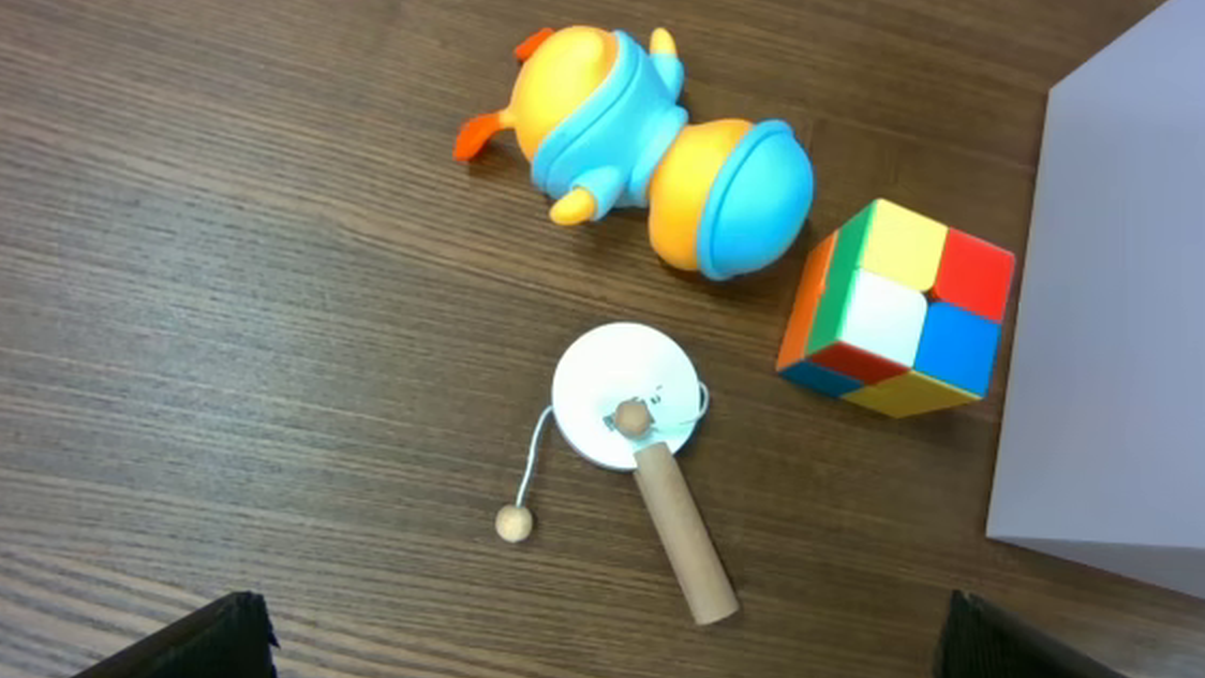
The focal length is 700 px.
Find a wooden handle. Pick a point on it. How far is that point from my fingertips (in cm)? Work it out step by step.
Where the fingertips would meet: pixel (602, 628), depth ≈ 9.5 cm
Wooden handle: pixel (689, 550), depth ≈ 22.1 cm
Ahead = object depth - fingertip depth = 22.1 - 9.5 = 12.6 cm
Right of the fingertips ≈ 2.6 cm
Down from the fingertips ≈ 2.0 cm
Straight-line distance = √(ahead² + right² + down²) = √(12.6² + 2.6² + 2.0²) = 13.0 cm
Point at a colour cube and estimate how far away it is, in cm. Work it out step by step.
Pixel: (895, 327)
Edge pixels: (803, 280), (996, 344)
Size in the image = √((996 - 803)² + (344 - 280)²) = 203 px
Actual size ≈ 6.5 cm
Depth = focal length × actual size / size in the image = 700 × 6.5 / 203 = 22.4 cm
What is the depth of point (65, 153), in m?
0.233
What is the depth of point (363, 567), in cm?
22.2
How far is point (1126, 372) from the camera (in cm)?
20.9
